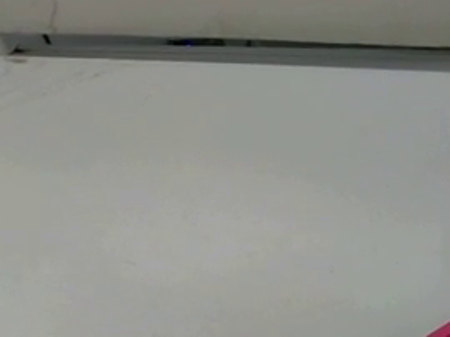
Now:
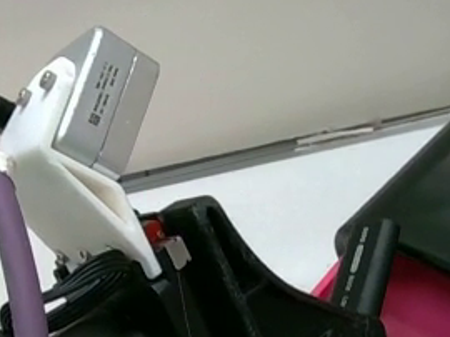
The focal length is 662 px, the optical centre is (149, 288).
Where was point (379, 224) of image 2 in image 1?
out of view
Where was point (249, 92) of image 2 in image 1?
out of view
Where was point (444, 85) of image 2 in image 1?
out of view
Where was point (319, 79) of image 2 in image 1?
out of view
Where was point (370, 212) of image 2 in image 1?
out of view
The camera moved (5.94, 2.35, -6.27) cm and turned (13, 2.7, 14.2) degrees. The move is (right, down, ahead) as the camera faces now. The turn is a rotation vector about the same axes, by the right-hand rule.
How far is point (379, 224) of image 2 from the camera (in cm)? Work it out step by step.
Same point in image 1: out of view, so can't triangulate
Depth ≈ 29.8 cm
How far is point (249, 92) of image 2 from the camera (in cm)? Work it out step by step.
Same point in image 1: out of view, so can't triangulate
Depth ≈ 69.8 cm
